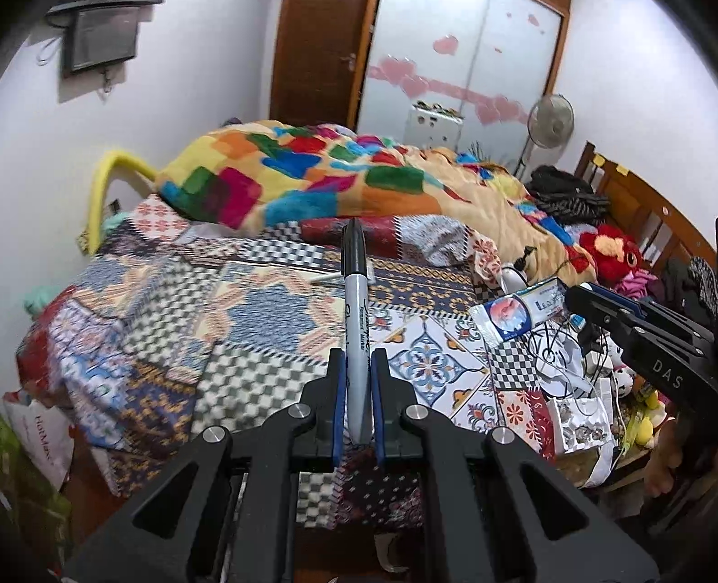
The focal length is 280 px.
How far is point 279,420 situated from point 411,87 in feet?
7.348

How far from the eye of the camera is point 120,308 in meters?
0.321

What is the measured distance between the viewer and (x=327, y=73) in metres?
2.037

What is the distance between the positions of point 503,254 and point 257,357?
548mm

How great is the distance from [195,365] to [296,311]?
16.9cm

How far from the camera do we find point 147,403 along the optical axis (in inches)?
10.33

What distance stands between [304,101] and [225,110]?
0.900 metres

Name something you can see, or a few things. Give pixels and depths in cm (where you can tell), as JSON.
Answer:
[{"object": "white bag", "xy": [42, 431]}, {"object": "grey Sharpie marker", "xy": [357, 308], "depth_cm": 13.7}]

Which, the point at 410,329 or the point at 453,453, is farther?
the point at 410,329

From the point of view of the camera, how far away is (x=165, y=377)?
29.2 cm

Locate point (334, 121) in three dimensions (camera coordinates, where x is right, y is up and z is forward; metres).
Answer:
(-0.248, 1.681, 2.379)

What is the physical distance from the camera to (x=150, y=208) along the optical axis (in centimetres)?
57.7

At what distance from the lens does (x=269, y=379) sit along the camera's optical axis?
0.323 metres

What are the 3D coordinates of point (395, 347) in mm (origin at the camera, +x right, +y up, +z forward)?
(52, -79, 386)

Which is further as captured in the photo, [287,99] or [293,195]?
[287,99]

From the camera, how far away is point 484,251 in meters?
0.551

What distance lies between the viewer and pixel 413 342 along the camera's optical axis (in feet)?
1.299

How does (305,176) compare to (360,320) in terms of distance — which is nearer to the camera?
(360,320)
